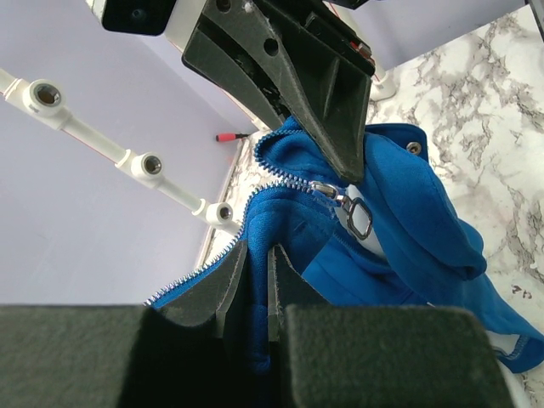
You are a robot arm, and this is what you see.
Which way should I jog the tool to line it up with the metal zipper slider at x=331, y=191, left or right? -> right
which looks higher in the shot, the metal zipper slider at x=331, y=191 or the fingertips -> the metal zipper slider at x=331, y=191
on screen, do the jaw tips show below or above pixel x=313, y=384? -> above
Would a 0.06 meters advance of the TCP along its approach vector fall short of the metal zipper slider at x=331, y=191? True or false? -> false
